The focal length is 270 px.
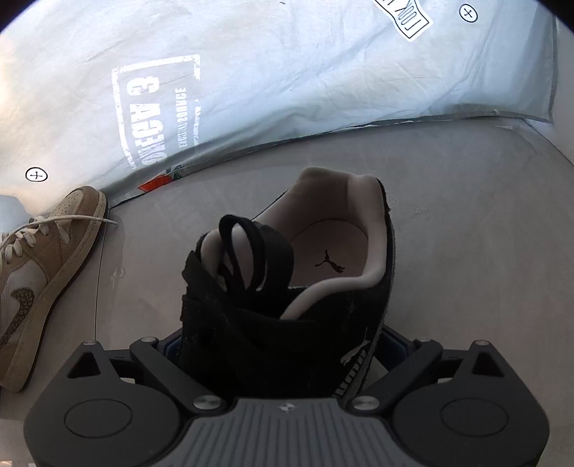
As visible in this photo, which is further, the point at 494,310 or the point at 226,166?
the point at 226,166

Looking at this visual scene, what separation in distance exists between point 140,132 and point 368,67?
0.740 ft

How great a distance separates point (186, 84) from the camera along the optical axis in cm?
18.2

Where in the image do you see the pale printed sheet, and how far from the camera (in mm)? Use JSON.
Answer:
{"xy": [287, 90], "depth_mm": 215}

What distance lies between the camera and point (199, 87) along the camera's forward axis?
188 millimetres

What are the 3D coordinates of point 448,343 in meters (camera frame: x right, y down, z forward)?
(0.099, 0.052, 0.139)

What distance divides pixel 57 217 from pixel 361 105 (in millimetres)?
318

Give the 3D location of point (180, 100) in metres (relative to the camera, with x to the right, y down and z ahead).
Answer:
(-0.094, -0.136, 0.192)

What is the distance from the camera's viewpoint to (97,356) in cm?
6.7

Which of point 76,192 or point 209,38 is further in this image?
point 76,192

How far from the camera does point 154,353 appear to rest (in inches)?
2.91

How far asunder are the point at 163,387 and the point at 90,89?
0.774 ft

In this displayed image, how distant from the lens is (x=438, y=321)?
14.8 cm

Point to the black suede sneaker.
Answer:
[287,323]

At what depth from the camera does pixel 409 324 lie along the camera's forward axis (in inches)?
5.90

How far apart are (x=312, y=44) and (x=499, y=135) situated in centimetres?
28.5

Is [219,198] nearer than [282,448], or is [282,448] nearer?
[282,448]

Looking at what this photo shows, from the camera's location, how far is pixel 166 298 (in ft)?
0.58

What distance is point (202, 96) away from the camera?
0.20 metres

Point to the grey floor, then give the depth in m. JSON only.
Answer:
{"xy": [466, 252], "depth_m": 0.172}
